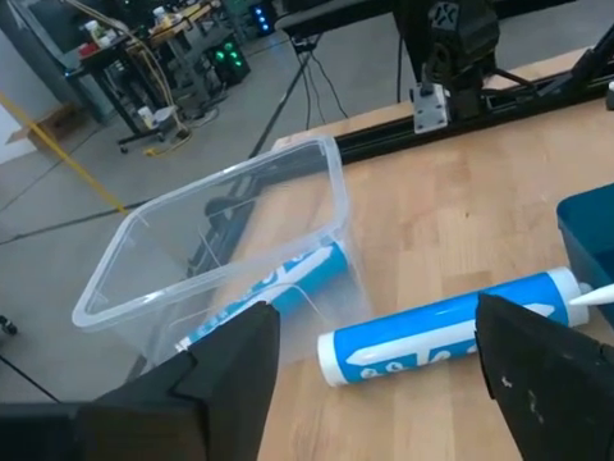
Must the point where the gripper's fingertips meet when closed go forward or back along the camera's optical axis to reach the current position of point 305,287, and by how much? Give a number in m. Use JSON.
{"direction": "forward", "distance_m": 0.237}

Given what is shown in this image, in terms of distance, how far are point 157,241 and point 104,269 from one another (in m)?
0.097

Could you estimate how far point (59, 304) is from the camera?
7.951 ft

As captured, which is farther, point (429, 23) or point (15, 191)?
point (15, 191)

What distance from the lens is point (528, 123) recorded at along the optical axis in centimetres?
55.8

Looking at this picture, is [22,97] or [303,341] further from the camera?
[22,97]

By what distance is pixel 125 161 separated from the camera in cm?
397.8

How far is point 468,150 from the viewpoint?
1.867ft

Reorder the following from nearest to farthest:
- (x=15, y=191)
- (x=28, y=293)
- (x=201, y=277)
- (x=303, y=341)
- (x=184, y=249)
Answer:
(x=201, y=277) → (x=303, y=341) → (x=184, y=249) → (x=28, y=293) → (x=15, y=191)

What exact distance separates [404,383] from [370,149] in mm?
400

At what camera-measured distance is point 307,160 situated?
0.448 metres

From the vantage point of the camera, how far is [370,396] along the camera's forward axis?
0.353 meters

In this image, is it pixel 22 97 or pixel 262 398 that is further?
pixel 22 97

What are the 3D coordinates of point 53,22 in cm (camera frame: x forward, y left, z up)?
(373.3, 219.4, 180.3)

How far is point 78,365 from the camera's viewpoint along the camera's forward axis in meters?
1.912

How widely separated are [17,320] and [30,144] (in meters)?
3.455

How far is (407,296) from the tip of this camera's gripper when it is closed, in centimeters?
32.6

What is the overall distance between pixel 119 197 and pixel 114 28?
63.67 inches

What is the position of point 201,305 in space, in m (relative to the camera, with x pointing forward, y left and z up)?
(0.336, 0.083, -0.060)

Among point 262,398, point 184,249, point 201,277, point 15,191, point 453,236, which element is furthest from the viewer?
point 15,191

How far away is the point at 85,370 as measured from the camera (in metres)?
1.870

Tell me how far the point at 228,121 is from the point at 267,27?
2.026 m

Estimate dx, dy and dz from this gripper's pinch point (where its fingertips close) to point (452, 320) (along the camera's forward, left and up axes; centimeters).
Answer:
(22.1, -10.1, -5.4)

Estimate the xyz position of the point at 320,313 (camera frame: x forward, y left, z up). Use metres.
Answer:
(0.373, -0.013, -0.075)

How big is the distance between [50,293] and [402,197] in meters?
2.652

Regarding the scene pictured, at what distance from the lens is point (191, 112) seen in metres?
4.095

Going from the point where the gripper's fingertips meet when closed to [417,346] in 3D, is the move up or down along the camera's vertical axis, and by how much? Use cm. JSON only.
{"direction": "down", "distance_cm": 7.6}
